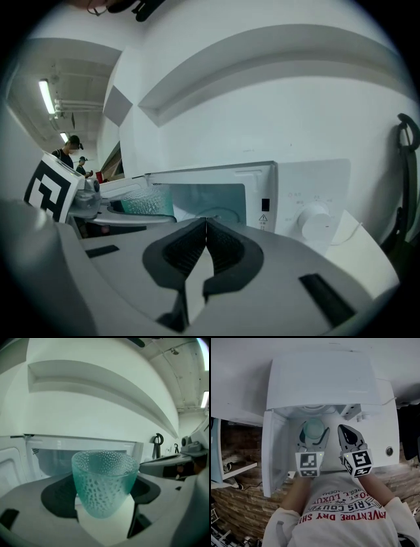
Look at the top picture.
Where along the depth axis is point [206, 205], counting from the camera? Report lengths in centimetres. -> 47.9 cm.
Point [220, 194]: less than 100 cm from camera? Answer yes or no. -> Yes
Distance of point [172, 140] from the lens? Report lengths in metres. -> The camera is 0.604 m from point [172, 140].
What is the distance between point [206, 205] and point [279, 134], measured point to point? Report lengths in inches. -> Somewhere around 17.8 in.
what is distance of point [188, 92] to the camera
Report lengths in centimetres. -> Estimated at 49.4 cm.
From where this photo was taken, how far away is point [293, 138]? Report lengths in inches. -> It's 12.1 in away.
